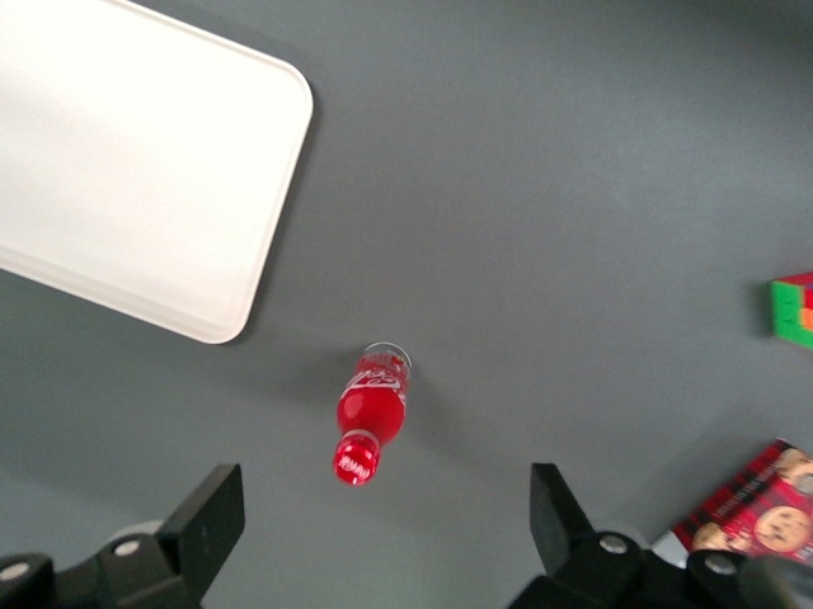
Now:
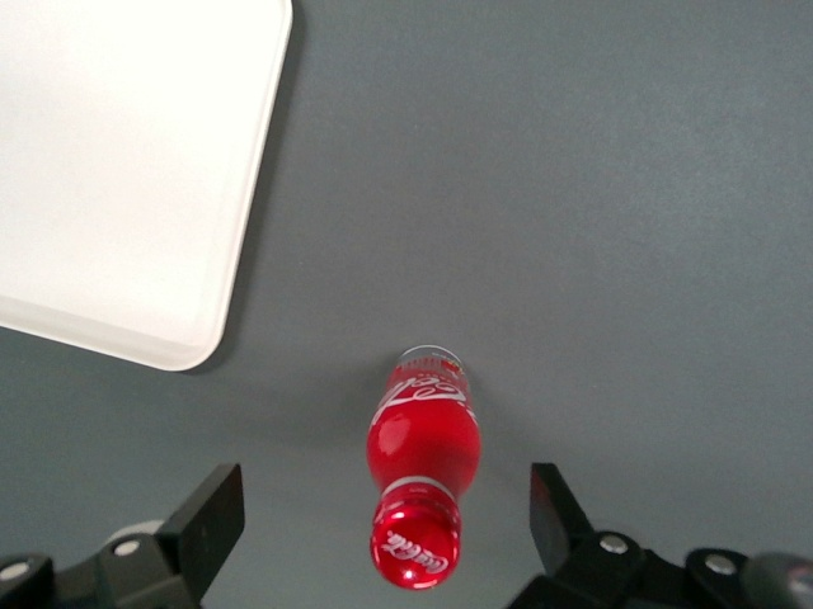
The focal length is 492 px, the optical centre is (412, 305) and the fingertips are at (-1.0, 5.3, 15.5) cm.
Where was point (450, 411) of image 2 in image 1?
[387, 396]
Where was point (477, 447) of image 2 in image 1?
[401, 418]
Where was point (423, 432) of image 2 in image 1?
[370, 407]
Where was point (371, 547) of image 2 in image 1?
[333, 463]
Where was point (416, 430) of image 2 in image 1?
[365, 406]
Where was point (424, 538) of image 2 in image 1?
[360, 460]
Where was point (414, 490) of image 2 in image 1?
[358, 437]
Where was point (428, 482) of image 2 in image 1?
[367, 435]
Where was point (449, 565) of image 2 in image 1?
[370, 474]
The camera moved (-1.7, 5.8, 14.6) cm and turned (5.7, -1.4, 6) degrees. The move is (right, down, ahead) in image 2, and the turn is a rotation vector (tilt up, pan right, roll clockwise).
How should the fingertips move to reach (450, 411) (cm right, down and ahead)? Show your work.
Same point in image 1: (387, 396)
Lens distortion: small
Without the rotation = (387, 396) rotated by (-5.7, 1.4, -6) degrees = (411, 449)
Shift in x = 411 - 450 = -39 px
Pixels from centre = 411 - 412 = -1 px
Depth = (focal length * move right - pixels from centre * move ahead) / shift = (492 * (-1.7) - (-1) * 14.6) / (-39) = (-836.4 - (-14.6)) / (-39) = -821.8 / (-39) = 21.1 cm
Right of the camera = (x - centre x) * depth / focal length = (450 - 412) * 21.1 / 492 = 1.6 cm
Down from the camera = (y - centre y) * depth / focal length = (411 - 305) * 21.1 / 492 = 4.5 cm
Offset = (right, down, depth) - fingertips = (1.6, 4.5, 21.1) - (-1.0, 5.3, 15.5) = (2.6, -0.8, 5.6) cm
Between the fingers? no
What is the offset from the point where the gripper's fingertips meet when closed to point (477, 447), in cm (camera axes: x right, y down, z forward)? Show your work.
Same point in image 1: (401, 418)
Lens distortion: small
Without the rotation = (401, 418) rotated by (-5.7, 1.4, -6) degrees = (428, 471)
Shift in x = 428 - 477 = -49 px
Pixels from centre = 428 - 412 = 16 px
Depth = (focal length * move right - pixels from centre * move ahead) / shift = (492 * (-1.7) - 16 * 14.6) / (-49) = (-836.4 - 233.6) / (-49) = -1070 / (-49) = 21.8 cm
Right of the camera = (x - centre x) * depth / focal length = (477 - 412) * 21.8 / 492 = 2.9 cm
Down from the camera = (y - centre y) * depth / focal length = (447 - 305) * 21.8 / 492 = 6.3 cm
Offset = (right, down, depth) - fingertips = (2.9, 6.3, 21.8) - (-1.0, 5.3, 15.5) = (3.9, 1.0, 6.3) cm
Between the fingers? no
